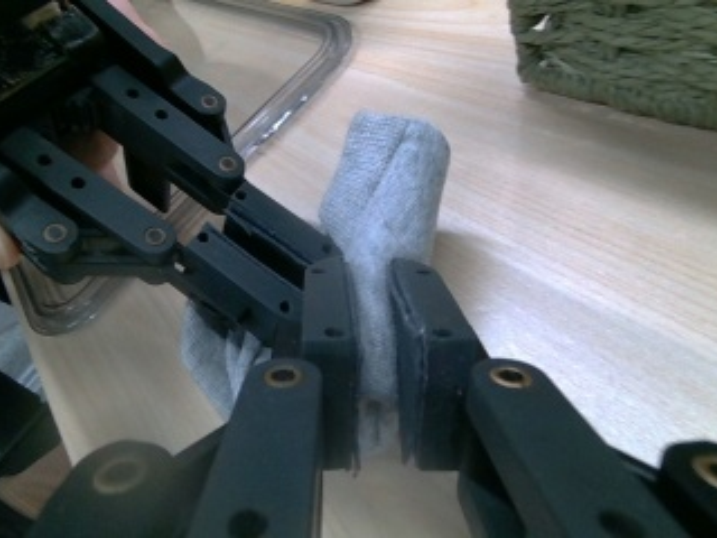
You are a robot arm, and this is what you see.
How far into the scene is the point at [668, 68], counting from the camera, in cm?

~12.9cm

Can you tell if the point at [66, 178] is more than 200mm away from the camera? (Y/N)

N

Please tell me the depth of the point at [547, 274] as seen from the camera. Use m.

~0.133m

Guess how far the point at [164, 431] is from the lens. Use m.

~0.155m

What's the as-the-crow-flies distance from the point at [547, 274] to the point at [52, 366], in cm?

~19.3cm

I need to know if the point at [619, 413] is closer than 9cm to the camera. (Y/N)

N

